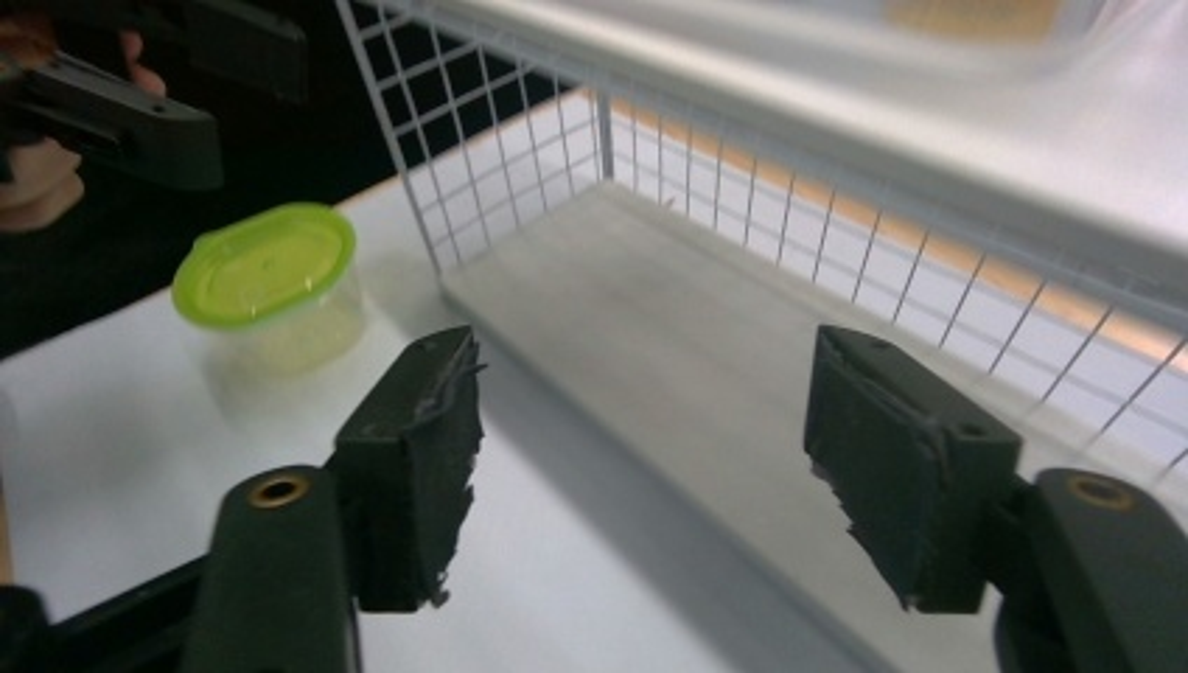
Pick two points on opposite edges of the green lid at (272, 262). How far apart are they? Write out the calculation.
Real size: about 10.3 cm
Endpoints: (173, 301), (351, 232)
Apparent size = sqrt((351 - 173)^2 + (301 - 232)^2) = 191 px
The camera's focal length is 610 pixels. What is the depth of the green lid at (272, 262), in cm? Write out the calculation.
Depth = focal length * real size / apparent size = 610 * 10.3 / 191 = 32.9 cm
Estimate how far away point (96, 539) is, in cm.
30.9
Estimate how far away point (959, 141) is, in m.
0.111
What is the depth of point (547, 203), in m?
0.464
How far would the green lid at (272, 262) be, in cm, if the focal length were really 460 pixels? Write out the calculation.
Depth = focal length * real size / apparent size = 460 * 10.3 / 191 = 24.8 cm
